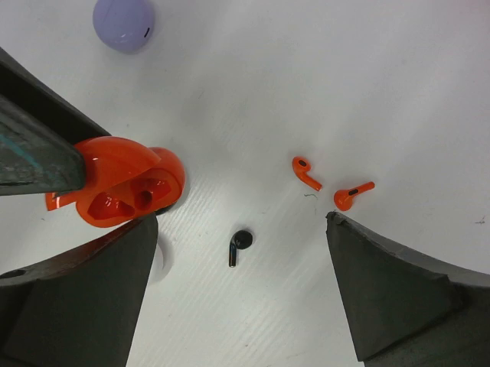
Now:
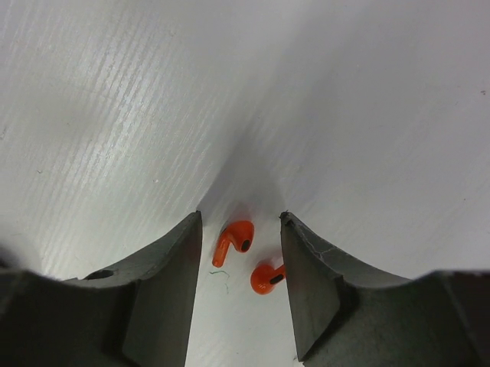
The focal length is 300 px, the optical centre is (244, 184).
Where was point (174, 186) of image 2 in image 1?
[288, 129]
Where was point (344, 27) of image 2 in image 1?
[394, 39]
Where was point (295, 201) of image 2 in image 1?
[366, 143]
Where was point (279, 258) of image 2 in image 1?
[355, 187]
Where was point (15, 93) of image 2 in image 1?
[213, 73]
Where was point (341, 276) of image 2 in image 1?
on the gripper
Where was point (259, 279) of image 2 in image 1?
[340, 196]
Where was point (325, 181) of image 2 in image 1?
[386, 130]
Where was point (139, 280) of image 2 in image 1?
on the gripper
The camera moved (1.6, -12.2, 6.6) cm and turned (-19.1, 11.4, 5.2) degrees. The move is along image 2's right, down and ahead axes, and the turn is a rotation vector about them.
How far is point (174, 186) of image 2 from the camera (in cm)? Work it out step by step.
Same point in image 1: (288, 129)
Lens distortion: small
Without the rotation = (288, 129) rotated by (19.1, -11.4, -5.2) degrees = (219, 14)
Disparity in y = 14 − 186 = -172 px
Pixels from centre = 14 − 184 = -170 px
Depth = (focal length × move down − pixels from centre × move ahead) / disparity = (300 × (-12.2) − (-170) × 6.6) / (-172) = (-3660 − (-1122)) / (-172) = -2538 / (-172) = 14.8 cm
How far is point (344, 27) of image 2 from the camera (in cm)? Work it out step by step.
Same point in image 1: (394, 39)
Lens distortion: small
Without the rotation = (394, 39) rotated by (19.1, -11.4, -5.2) degrees = (333, -108)
Disparity in y = -108 − 27 = -135 px
Pixels from centre = -108 − 184 = -292 px
Depth = (focal length × move down − pixels from centre × move ahead) / disparity = (300 × (-12.2) − (-292) × 6.6) / (-135) = (-3660 − (-1927.2)) / (-135) = -1732.8 / (-135) = 12.8 cm
